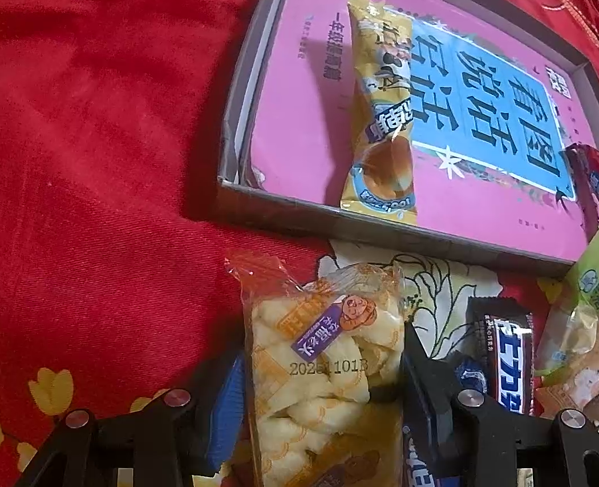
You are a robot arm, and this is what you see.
[request] How far into the scene is the grey-walled box at x=244, y=88, counting from the camera?
Options: 5.2 inches | 0.5 inches | 1.1 inches | 2.4 inches
[reply] 5.2 inches
[request] Distance of the spot at x=302, y=263 from the lens?
Options: 11.6 inches | 5.3 inches
[reply] 5.3 inches
[request] How much is the distance from the grey-walled box at x=244, y=88 to the spot at x=146, y=250?
Options: 2.9 inches | 1.7 inches
[reply] 2.9 inches
[request] If I'm looking through this camera, how far away is the spot at x=273, y=453?
Options: 15.2 inches | 31.1 inches | 7.4 inches | 3.6 inches
[reply] 3.6 inches
[request] Which one is less deep in the scene, the spot at x=402, y=99 or the spot at x=443, y=197?
Options: the spot at x=443, y=197 | the spot at x=402, y=99
[reply] the spot at x=402, y=99
[request] What is the depth value of the spot at x=101, y=290?
Options: 2.2 inches | 4.4 inches
[reply] 4.4 inches
[request] What's the distance to the spot at x=206, y=186 from the camera position?
Options: 10.2 inches | 5.4 inches | 19.2 inches
[reply] 5.4 inches
[request] What's the range from the camera to the spot at x=146, y=250?
Options: 2.2 inches | 4.7 inches
[reply] 4.7 inches
